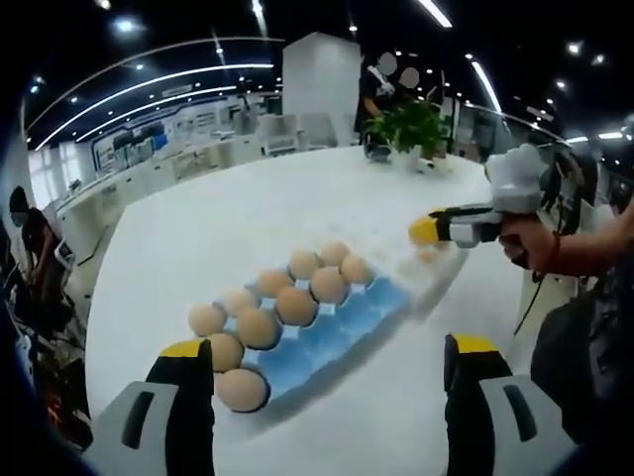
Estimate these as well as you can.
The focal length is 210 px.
The real-world width of the brown egg located at (295, 306) is close to 4.3 cm.
Comparing the green plant located at (410, 126) with the brown egg located at (295, 306), the object at greater depth is the green plant.
The egg tray located at (302, 351) sits 18.7 cm from the camera.
